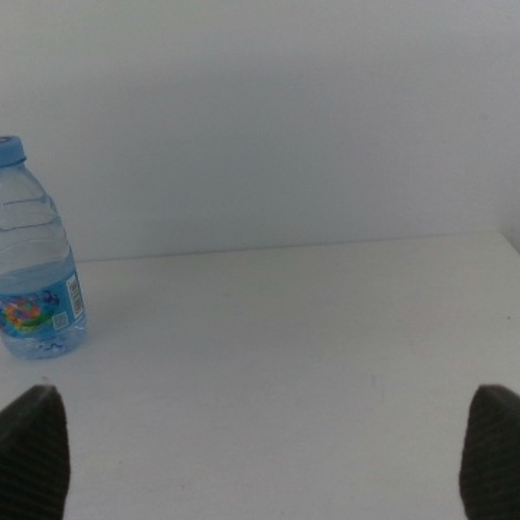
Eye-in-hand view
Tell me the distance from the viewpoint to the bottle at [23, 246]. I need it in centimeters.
roughly 47.5 centimeters
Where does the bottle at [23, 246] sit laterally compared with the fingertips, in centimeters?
left 15.7 centimeters
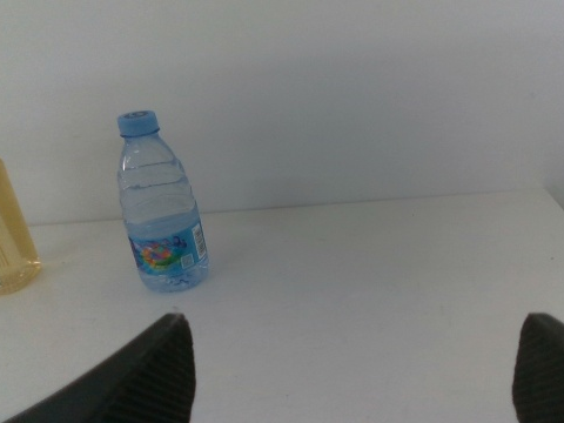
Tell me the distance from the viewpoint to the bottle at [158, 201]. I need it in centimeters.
roughly 47.5 centimeters
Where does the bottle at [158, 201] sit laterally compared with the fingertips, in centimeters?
left 15.7 centimeters
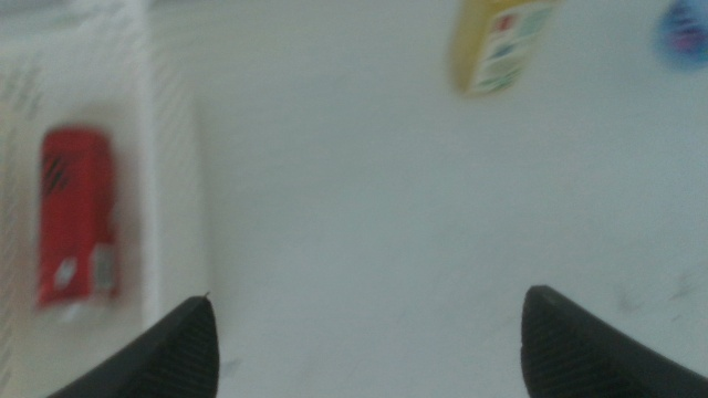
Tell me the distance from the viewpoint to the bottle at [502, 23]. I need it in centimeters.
roughly 35.7 centimeters
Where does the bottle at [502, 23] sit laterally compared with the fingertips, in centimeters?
right 10.2 centimeters
